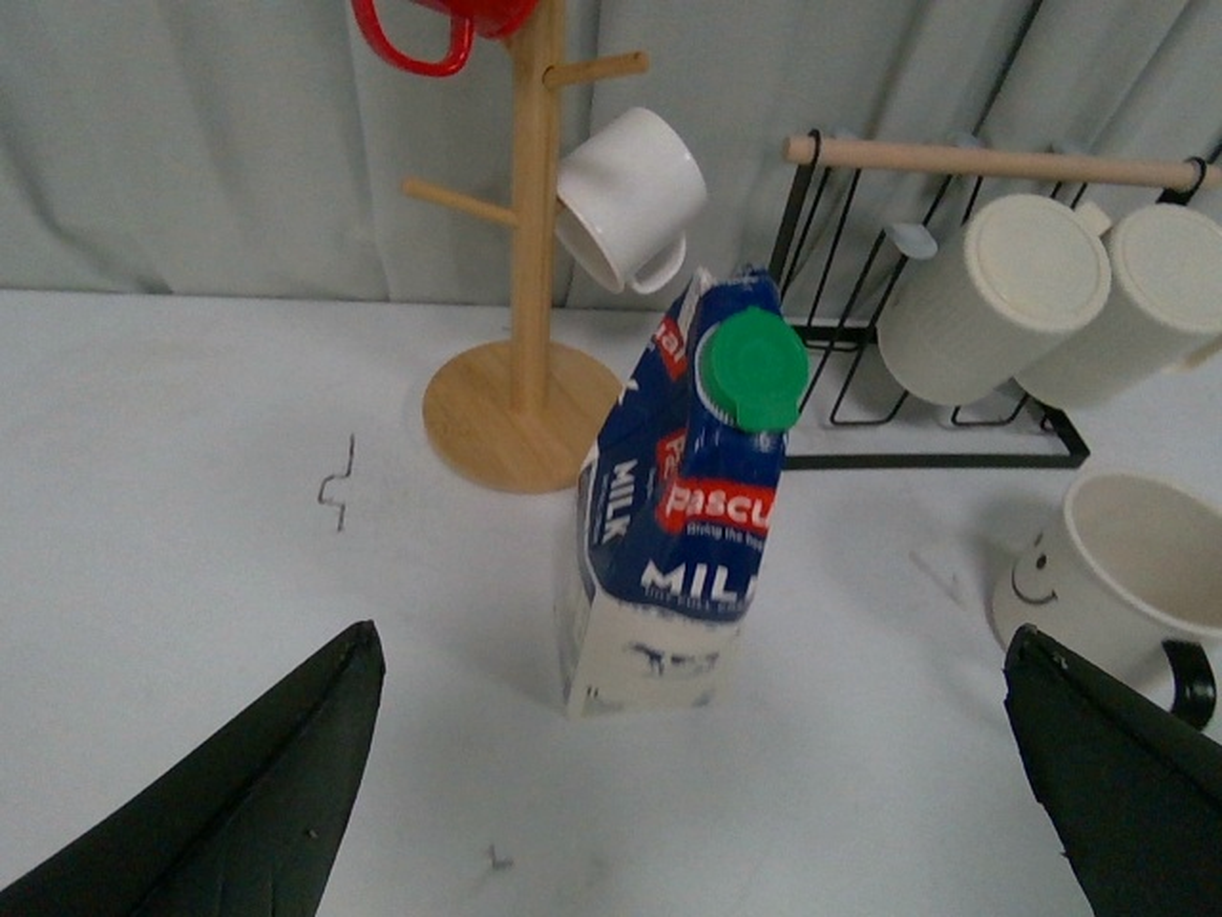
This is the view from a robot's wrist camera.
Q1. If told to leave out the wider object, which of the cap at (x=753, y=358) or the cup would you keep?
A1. The cap

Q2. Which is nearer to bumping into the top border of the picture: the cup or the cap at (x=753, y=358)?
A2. The cup

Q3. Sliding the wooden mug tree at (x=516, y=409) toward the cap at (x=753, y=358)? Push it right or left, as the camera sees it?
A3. Right

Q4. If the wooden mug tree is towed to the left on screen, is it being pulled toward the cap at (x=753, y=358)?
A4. No

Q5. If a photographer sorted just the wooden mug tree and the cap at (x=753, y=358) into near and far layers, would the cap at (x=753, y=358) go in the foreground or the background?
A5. The foreground

